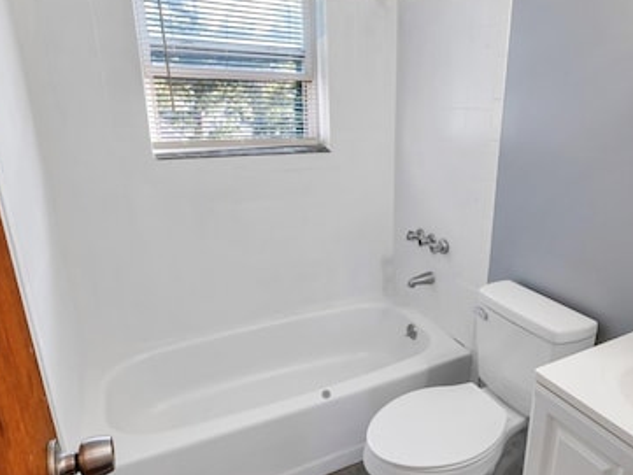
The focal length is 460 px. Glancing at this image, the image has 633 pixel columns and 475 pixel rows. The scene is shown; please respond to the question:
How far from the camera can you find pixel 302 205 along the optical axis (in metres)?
2.43

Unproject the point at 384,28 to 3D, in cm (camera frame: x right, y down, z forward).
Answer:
(36, -103, 231)

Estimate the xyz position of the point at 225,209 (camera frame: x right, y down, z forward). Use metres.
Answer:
(-0.40, -0.13, 2.30)

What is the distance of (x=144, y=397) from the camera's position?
230 cm

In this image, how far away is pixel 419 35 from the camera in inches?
83.7

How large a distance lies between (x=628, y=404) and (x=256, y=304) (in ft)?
6.06

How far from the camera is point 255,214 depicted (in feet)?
7.73

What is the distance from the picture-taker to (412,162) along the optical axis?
7.62ft

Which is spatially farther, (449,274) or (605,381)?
(449,274)

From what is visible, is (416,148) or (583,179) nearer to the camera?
(583,179)

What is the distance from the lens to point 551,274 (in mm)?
1533

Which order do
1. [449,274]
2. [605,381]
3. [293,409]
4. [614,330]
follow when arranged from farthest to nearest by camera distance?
[449,274], [293,409], [614,330], [605,381]

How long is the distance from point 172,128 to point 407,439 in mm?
1646

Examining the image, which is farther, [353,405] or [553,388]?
[353,405]

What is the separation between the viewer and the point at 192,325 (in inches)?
94.2

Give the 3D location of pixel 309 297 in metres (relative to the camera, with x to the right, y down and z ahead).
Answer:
(-0.02, 0.33, 2.59)

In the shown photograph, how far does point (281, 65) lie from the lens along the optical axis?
231 cm

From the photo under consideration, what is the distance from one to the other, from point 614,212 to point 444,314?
1.07 meters

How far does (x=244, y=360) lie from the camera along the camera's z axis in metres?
2.48

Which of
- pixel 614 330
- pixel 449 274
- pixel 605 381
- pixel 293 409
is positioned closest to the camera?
pixel 605 381

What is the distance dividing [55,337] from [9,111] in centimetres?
68

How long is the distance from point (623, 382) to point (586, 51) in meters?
0.97

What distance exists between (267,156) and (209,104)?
1.11 feet
